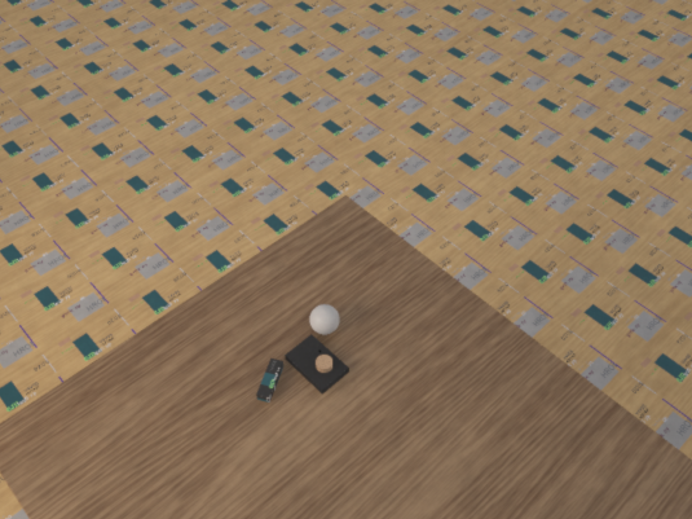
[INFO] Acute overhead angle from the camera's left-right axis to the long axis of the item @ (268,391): 75°
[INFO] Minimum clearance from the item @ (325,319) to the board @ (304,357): 0.9cm
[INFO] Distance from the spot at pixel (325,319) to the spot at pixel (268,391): 17.0cm
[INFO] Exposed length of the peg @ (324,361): 1.3cm
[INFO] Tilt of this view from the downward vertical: 40°
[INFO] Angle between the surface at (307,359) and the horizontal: 0°
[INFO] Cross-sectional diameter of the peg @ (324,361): 3.1cm
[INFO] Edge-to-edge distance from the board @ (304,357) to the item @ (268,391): 1.2cm
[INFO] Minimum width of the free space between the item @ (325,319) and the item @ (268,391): 8.6cm
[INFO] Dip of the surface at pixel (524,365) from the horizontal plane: 0°
